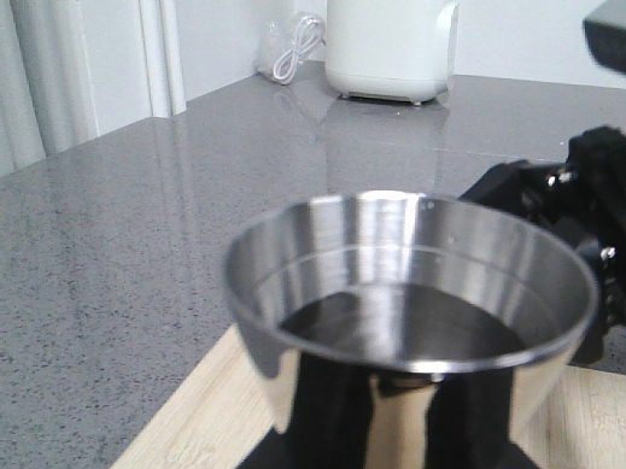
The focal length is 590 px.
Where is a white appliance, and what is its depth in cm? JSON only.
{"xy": [390, 47], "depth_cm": 91.7}
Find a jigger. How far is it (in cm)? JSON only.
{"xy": [411, 322], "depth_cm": 10.6}
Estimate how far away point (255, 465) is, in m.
0.080
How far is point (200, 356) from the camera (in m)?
0.341
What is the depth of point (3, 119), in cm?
57.9
